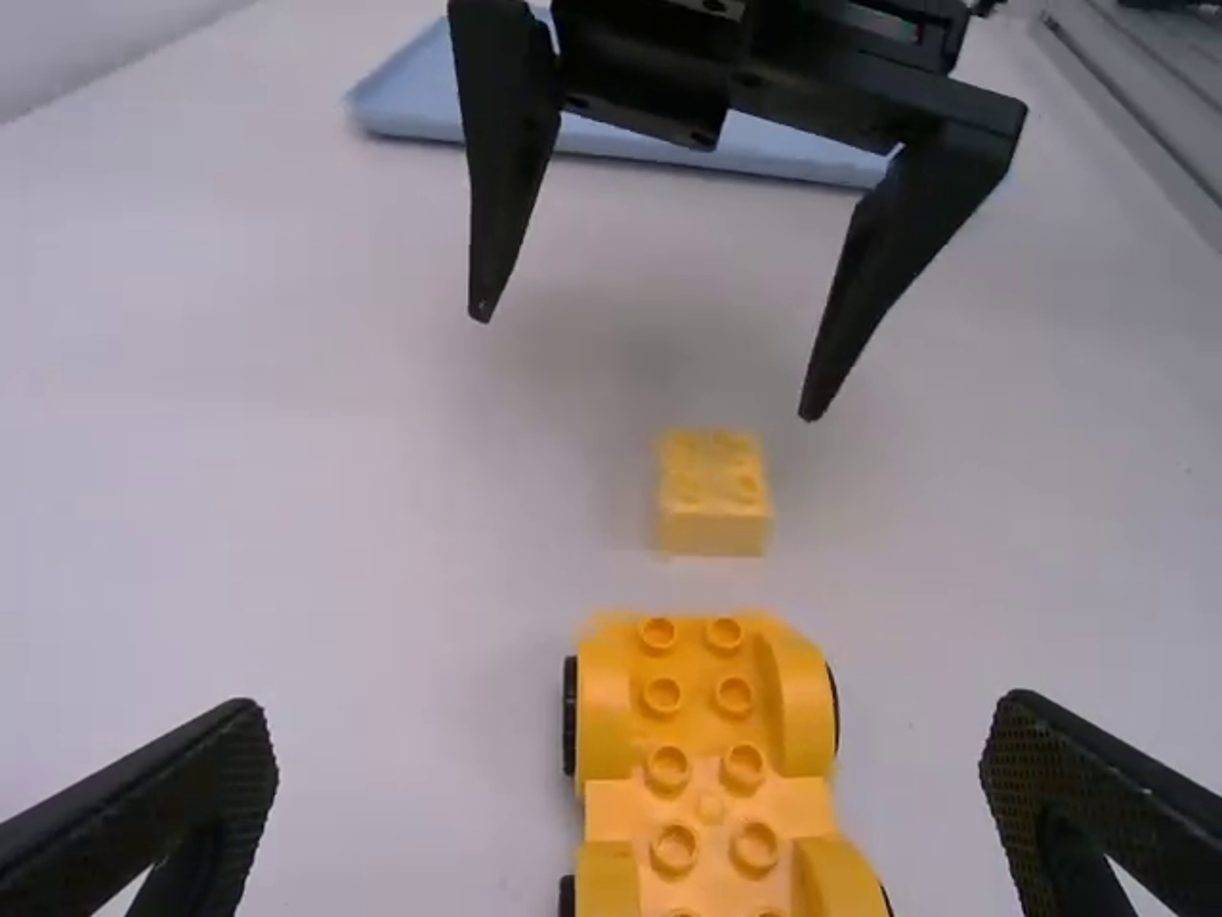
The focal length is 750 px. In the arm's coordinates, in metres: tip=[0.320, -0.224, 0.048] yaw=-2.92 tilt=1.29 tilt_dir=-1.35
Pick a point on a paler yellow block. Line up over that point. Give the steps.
Paler yellow block: pixel (715, 501)
Spot straight below the gripper: (631, 893)
Gap right in the picture ≈ 0.024 m
Gap up in the picture ≈ 0.105 m
Picture right, in the arm's axes = (cos(yaw), sin(yaw)) = (cos(-2.92), sin(-2.92)) = (-0.976, -0.220)
Picture up, in the arm's axes = (-sin(yaw), cos(yaw)) = (0.220, -0.976)
Move = gap right × picture right + gap up × picture up = 0.024 × (-0.976, -0.220) + 0.105 × (0.220, -0.976) = (0.000, -0.108) m
Goal = tip + move = (0.320, -0.224) + (0.000, -0.108) = (0.320, -0.332) m
Length of the move = √(0.000² + (-0.108)²) = 0.108 m
Lined up before the move (within 0.02 m)? 0.108 ≥ 0.02, so no
